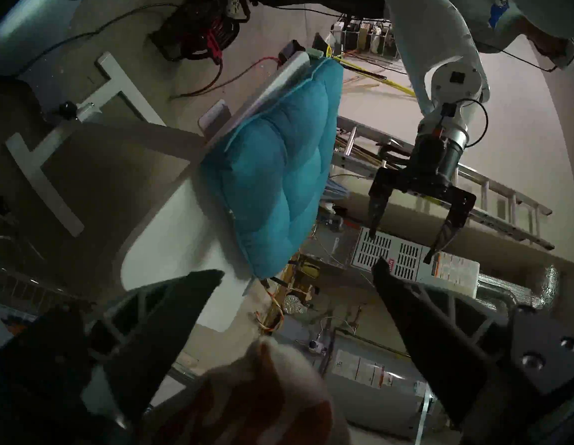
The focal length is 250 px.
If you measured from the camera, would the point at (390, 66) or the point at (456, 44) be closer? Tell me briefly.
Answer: Should be the point at (456, 44).
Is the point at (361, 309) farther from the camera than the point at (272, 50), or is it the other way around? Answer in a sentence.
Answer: The point at (361, 309) lies farther out.
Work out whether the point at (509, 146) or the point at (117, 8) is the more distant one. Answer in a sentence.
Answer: My answer is the point at (509, 146).
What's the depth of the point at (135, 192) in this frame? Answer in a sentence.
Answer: The point at (135, 192) sits about 1.1 m away.
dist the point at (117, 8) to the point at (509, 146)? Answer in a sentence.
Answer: The distance is about 3.2 m.
